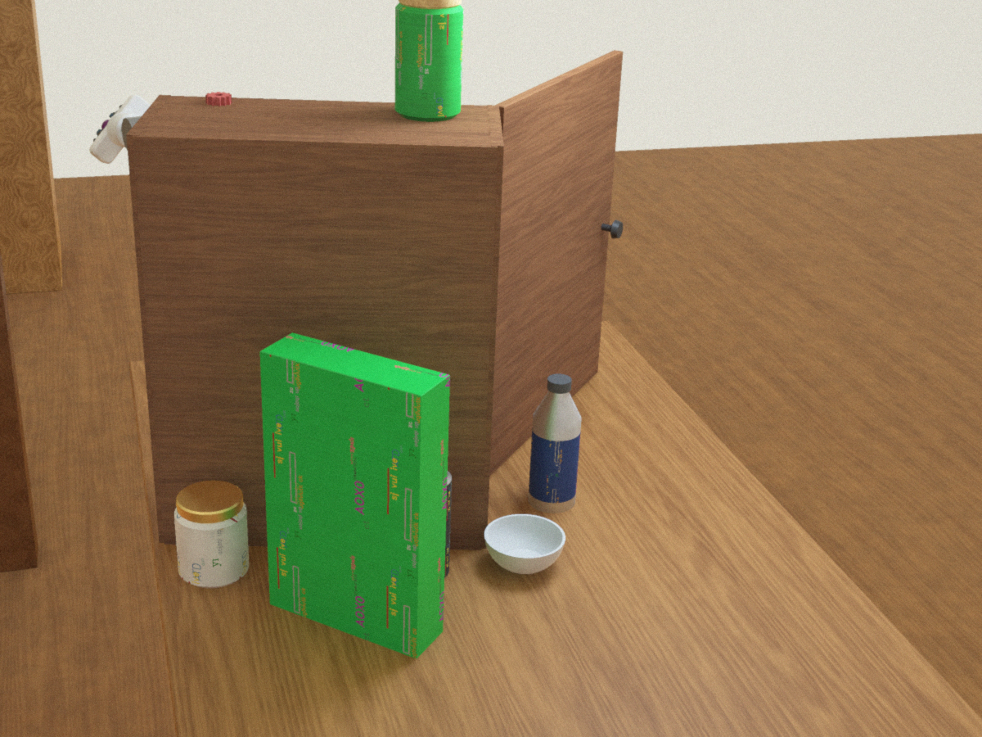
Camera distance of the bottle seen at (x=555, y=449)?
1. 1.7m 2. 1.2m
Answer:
1.
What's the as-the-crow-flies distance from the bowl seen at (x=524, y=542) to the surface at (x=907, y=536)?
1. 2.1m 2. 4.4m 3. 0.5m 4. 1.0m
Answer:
1.
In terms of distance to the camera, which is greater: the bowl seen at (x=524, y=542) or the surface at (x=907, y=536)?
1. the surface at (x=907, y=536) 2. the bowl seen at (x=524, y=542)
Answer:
1.
